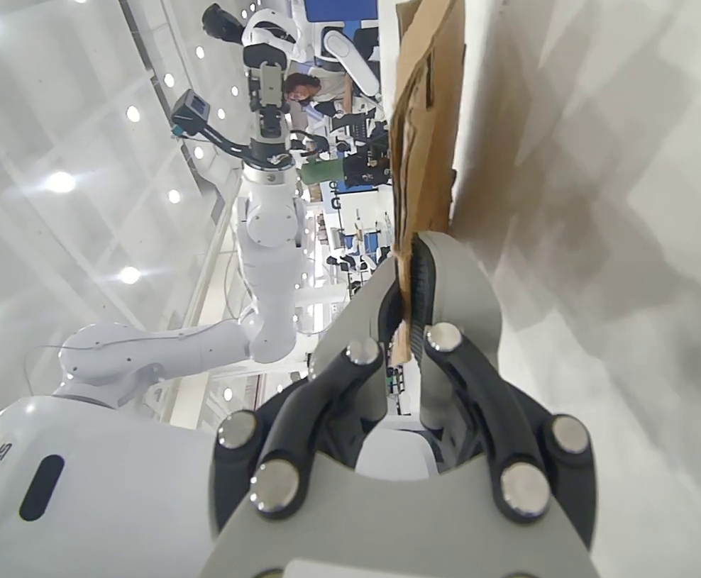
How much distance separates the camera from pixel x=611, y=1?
0.083 meters
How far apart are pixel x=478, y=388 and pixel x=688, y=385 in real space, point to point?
0.063 meters
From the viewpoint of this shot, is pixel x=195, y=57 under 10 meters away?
yes
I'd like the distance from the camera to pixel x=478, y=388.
0.075 meters
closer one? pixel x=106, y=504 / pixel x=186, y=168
pixel x=106, y=504
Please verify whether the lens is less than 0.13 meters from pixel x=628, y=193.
yes
